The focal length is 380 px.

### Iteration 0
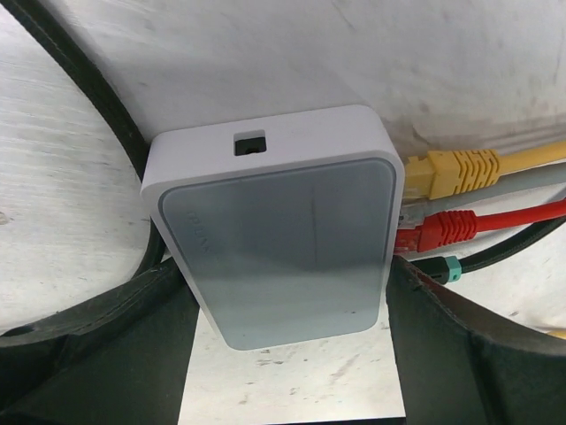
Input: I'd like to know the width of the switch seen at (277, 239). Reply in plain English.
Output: To grasp the switch seen at (277, 239), the gripper must open about 0.068 metres.

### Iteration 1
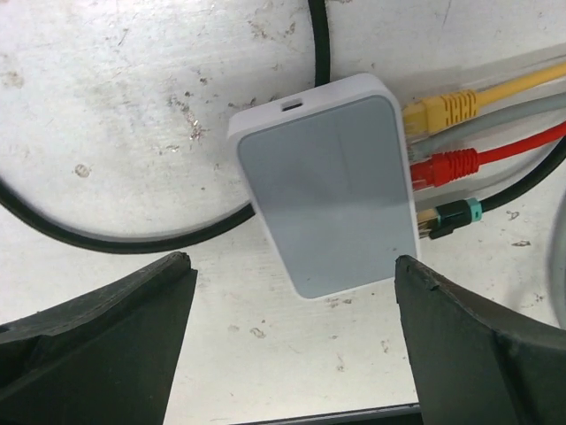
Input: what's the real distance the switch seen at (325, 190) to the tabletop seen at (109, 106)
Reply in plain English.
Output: The switch seen at (325, 190) and the tabletop seen at (109, 106) are 0.104 metres apart.

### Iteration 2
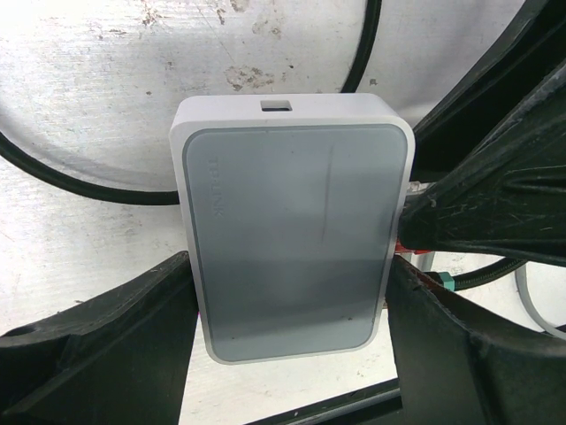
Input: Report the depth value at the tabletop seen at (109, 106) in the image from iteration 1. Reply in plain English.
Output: The depth of the tabletop seen at (109, 106) in the image from iteration 1 is 0.170 metres.
